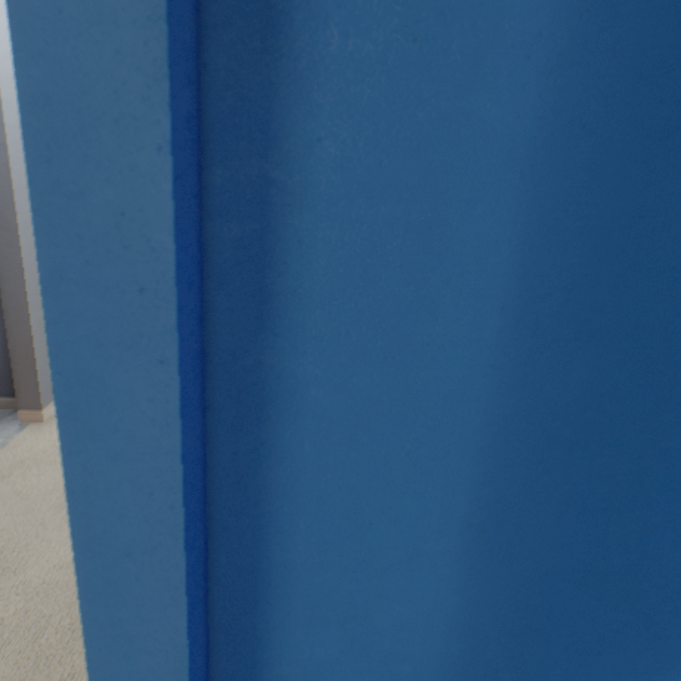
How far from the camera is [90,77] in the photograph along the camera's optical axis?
0.39 meters

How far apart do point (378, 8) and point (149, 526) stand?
0.61 meters

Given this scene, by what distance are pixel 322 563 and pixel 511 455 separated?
0.31 metres

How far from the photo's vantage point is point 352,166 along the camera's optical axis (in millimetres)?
504

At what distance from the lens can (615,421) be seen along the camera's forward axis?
0.64m

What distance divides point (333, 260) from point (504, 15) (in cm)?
32

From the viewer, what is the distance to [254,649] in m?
0.79

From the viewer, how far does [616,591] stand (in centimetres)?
76

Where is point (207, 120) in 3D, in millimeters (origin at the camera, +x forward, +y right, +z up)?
(488, -137, 231)

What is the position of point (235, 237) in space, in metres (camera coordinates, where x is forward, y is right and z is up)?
(0.54, -0.12, 0.12)

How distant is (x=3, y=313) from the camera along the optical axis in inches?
105

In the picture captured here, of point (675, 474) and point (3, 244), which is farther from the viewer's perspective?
point (3, 244)

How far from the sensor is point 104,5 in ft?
1.22

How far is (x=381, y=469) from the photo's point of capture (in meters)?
0.66

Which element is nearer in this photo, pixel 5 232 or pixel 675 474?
pixel 675 474

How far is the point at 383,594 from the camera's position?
0.75 m

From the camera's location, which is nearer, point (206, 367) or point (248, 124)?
point (248, 124)

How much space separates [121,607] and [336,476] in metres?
0.29

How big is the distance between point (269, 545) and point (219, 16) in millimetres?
658

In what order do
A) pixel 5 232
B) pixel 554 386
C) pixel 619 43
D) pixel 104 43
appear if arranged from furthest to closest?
pixel 5 232 → pixel 554 386 → pixel 619 43 → pixel 104 43

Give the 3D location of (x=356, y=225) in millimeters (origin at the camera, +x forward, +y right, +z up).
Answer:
(530, 20, 133)

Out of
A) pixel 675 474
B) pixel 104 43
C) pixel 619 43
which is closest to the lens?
pixel 104 43

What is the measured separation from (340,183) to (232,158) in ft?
0.38
